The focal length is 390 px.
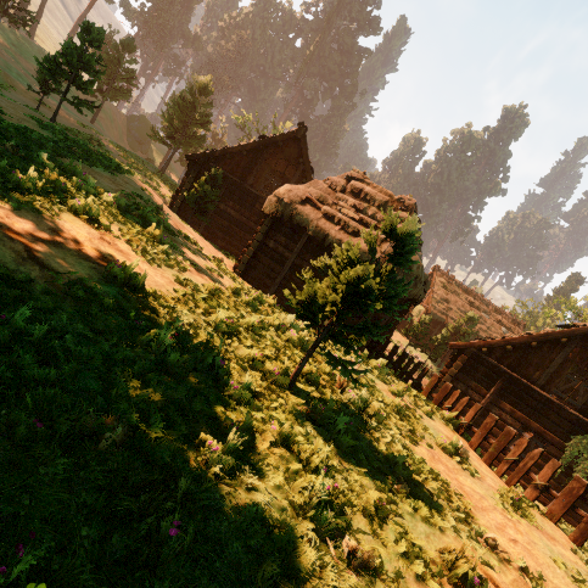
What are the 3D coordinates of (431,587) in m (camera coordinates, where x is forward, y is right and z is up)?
(4.12, 1.50, -3.22)

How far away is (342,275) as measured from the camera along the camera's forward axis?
6.25 m

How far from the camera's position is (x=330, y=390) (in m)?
8.18

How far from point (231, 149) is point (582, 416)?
2017 centimetres

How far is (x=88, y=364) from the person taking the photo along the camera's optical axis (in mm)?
4220

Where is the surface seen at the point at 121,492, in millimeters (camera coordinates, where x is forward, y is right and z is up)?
(2931, -1374, -1578)

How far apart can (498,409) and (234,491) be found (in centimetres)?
1602

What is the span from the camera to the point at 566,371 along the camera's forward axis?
15968 mm

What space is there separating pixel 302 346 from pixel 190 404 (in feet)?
18.4

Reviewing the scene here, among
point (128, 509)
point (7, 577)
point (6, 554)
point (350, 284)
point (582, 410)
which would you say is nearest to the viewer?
point (7, 577)

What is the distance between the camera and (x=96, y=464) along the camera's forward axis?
304 centimetres

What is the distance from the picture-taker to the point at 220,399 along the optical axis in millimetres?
5284

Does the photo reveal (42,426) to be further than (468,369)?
No

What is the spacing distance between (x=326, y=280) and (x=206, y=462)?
439 centimetres

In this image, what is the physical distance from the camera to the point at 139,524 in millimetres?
2660

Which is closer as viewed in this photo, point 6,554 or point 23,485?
point 6,554

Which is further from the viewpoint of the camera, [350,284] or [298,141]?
[298,141]

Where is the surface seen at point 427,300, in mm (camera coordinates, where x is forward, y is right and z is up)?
(41926, 14077, -786)

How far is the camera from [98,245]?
315 inches

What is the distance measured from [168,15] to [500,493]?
3111 inches

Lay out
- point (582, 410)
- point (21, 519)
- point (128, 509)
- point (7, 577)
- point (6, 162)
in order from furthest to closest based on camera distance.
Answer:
point (582, 410) → point (6, 162) → point (128, 509) → point (21, 519) → point (7, 577)

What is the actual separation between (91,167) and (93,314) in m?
11.8

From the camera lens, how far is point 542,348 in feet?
54.2
